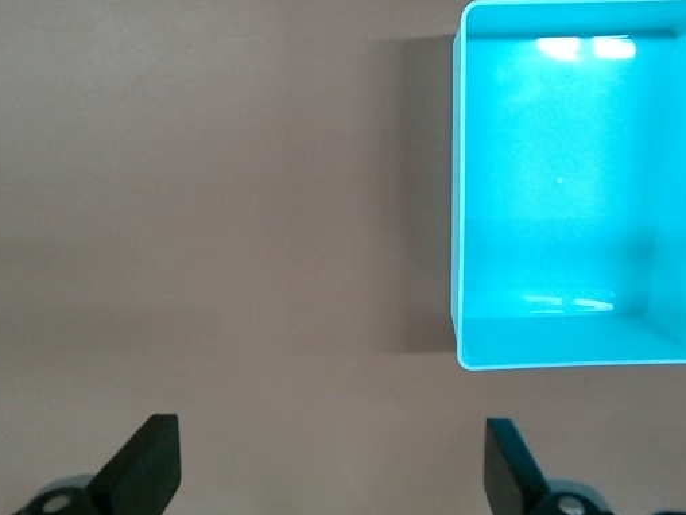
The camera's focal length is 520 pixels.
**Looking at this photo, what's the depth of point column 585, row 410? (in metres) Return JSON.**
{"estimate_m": 0.600}

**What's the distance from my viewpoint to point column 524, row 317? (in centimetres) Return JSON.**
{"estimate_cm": 57.3}

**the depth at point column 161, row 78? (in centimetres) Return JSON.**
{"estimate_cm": 52.6}

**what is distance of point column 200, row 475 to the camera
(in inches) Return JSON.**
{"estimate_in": 25.4}

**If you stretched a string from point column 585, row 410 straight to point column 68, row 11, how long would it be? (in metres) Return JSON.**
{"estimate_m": 0.700}

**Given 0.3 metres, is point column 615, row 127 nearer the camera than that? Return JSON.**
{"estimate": false}

